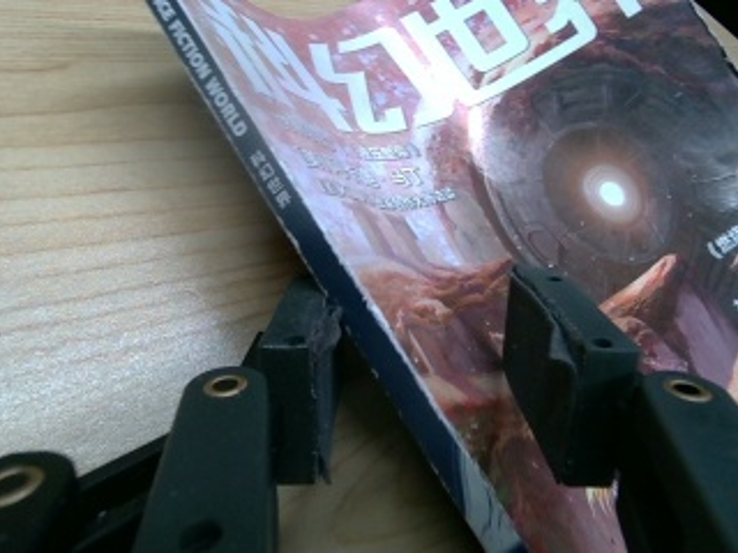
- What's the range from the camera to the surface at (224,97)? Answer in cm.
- 9 centimetres, roughly.
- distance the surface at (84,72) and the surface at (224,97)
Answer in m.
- Estimated: 0.07 metres.
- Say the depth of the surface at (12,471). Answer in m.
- Maybe 0.05 metres.
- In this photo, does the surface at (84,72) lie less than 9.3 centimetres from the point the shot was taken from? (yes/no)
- No.
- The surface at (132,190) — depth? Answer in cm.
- Estimated at 12 centimetres.
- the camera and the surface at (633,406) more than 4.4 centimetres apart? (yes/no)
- Yes.
